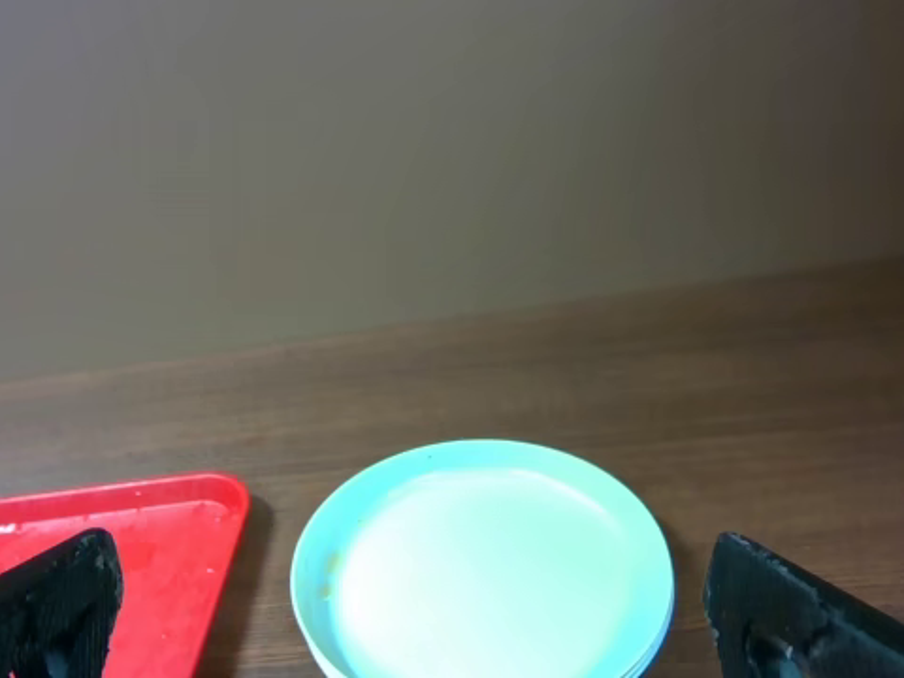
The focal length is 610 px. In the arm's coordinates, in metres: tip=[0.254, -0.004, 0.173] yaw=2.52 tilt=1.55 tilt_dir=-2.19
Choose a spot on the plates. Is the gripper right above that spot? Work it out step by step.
Plates: pixel (494, 518)
Where the gripper would land: below the image
Gap right in the image ≈ 0.019 m
Gap up in the image ≈ 0.200 m
Image right, in the arm's axes = (cos(yaw), sin(yaw)) = (cos(2.52), sin(2.52)) = (-0.813, 0.582)
Image up, in the arm's axes = (-sin(yaw), cos(yaw)) = (-0.582, -0.813)
Move = gap right × image right + gap up × image up = 0.019 × (-0.813, 0.582) + 0.200 × (-0.582, -0.813) = (-0.132, -0.152) m
Goal = tip + move = (0.254, -0.004) + (-0.132, -0.152) = (0.122, -0.156) m
Distance to move = √((-0.132)² + (-0.152)²) = 0.201 m
Lined up (within 0.02 m)? 0.201 ≥ 0.02, so no
